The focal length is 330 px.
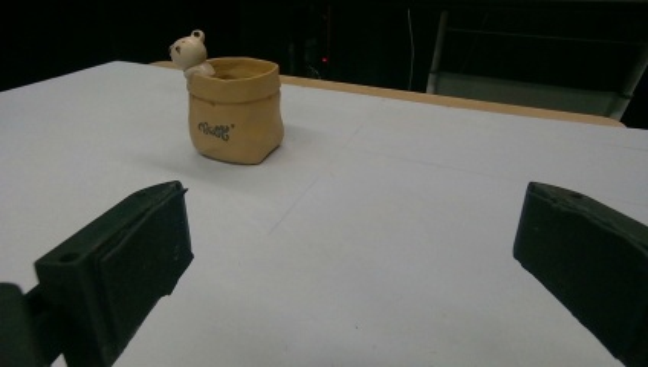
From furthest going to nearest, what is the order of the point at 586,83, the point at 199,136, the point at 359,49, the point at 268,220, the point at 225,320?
the point at 359,49 → the point at 586,83 → the point at 199,136 → the point at 268,220 → the point at 225,320

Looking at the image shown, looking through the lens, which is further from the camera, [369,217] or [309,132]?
[309,132]

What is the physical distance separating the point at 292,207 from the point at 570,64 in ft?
5.491

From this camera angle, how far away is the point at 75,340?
5.6 cm

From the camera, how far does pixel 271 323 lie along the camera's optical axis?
16.6cm

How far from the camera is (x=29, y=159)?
0.308 metres

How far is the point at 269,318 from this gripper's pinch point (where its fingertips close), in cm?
9.1

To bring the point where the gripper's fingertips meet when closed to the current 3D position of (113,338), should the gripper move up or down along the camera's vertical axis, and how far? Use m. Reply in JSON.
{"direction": "down", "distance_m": 0.022}

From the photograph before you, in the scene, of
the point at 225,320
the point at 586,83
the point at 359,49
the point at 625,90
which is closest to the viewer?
the point at 225,320

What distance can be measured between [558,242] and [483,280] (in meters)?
0.122

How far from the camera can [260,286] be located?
185mm

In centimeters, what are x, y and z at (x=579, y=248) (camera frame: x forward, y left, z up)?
(7.3, -5.7, -1.5)

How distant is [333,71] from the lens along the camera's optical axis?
193.1cm

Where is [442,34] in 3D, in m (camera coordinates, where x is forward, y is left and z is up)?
(1.479, -0.534, 0.665)

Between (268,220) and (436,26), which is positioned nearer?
(268,220)

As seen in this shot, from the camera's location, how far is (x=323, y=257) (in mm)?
203

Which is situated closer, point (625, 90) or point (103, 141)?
point (103, 141)

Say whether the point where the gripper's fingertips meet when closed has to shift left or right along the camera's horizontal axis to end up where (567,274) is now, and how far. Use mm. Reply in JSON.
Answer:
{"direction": "right", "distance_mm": 48}

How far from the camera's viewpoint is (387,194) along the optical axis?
25.7 centimetres

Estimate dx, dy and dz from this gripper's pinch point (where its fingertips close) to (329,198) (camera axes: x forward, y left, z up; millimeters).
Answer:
(143, 4, -5)

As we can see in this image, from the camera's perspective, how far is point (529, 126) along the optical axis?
1.216 ft

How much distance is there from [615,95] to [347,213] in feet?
5.351

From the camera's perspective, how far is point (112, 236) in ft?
0.198

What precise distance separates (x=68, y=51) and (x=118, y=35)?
0.669ft

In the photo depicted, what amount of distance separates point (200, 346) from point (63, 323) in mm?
115

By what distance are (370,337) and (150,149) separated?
27.4 centimetres

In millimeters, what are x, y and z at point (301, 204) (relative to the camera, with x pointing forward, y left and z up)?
(248, 16, -16)
